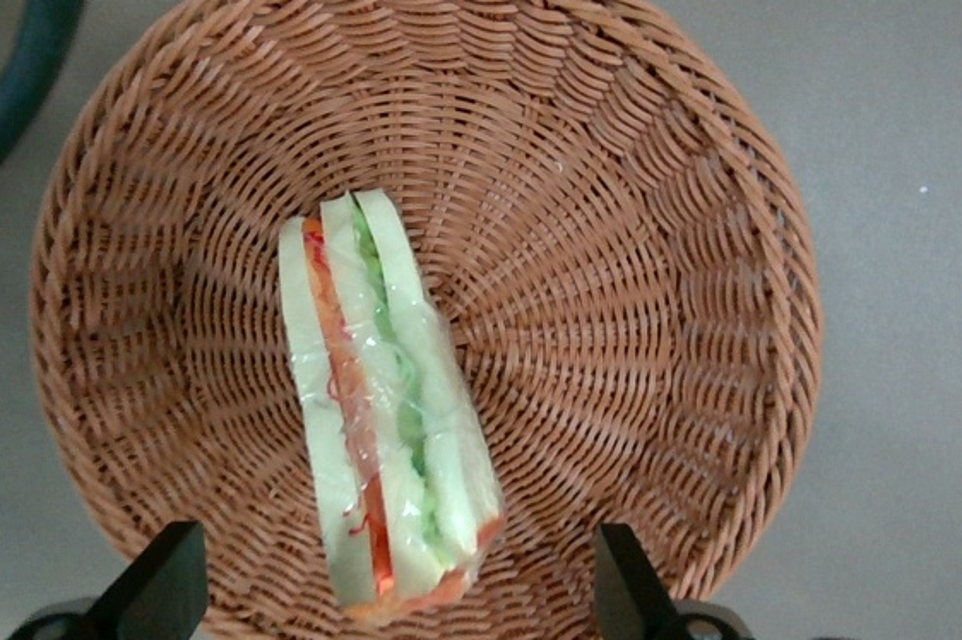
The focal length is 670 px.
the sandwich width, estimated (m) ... 0.054
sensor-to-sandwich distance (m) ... 0.207
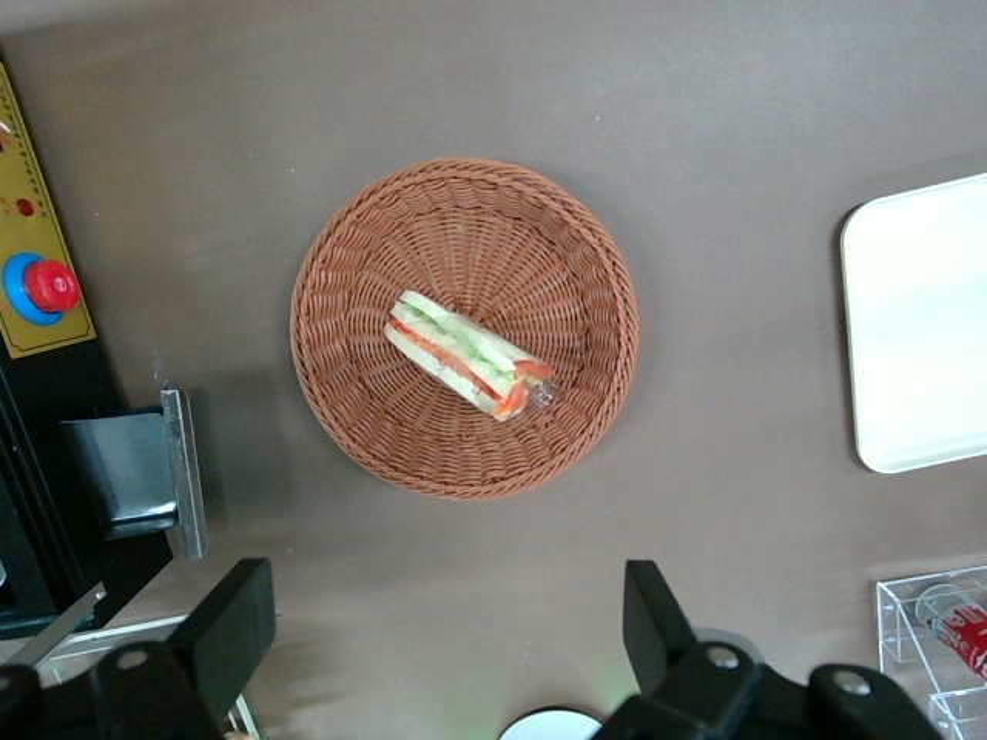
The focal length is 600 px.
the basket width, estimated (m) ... 0.292
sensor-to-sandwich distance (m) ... 0.462
